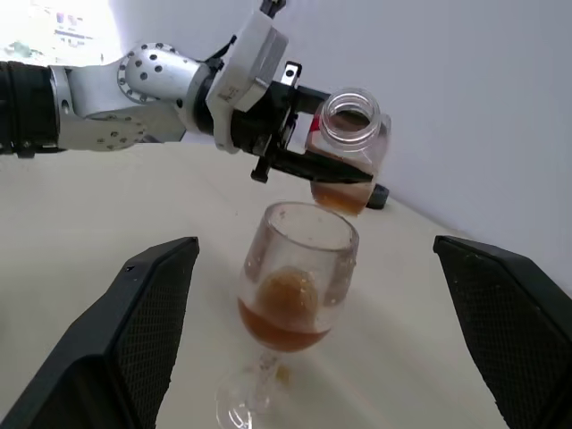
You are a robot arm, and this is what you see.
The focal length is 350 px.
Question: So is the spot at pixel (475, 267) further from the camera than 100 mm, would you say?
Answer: No

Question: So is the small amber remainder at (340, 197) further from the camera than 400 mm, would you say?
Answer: No

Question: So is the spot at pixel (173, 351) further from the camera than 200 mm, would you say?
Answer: No

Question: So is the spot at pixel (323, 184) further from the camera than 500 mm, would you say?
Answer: No

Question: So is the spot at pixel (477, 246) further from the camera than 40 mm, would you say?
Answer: Yes

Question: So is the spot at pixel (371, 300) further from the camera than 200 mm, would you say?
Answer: Yes

